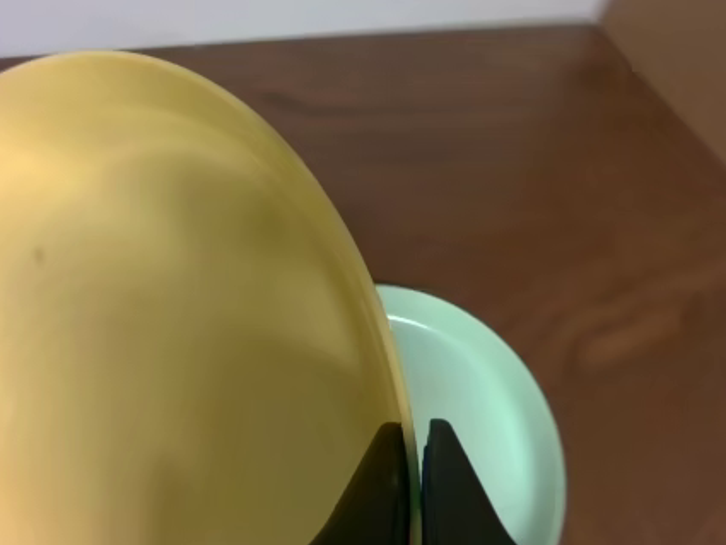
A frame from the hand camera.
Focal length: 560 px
Question: I wonder if pixel column 434, row 7 is further away from the camera than pixel column 87, row 499. Reply YES or NO.
Answer: YES

Question: Identify the one closer to the camera: pixel column 292, row 76 or pixel column 468, row 421.
Answer: Pixel column 468, row 421, by the look of it.

Question: Pixel column 550, row 393 — depth? (Unit: centimeters)
Answer: It's about 33.4 centimetres away.

Question: What's the depth to pixel column 530, row 369? (Unit: centimeters)
Answer: Pixel column 530, row 369 sits about 34.0 centimetres away.

Question: If you measured straight from pixel column 468, row 421 to pixel column 87, row 499 with a ruler, what would you get? (Unit: centimeters)
Answer: My estimate is 21.7 centimetres.

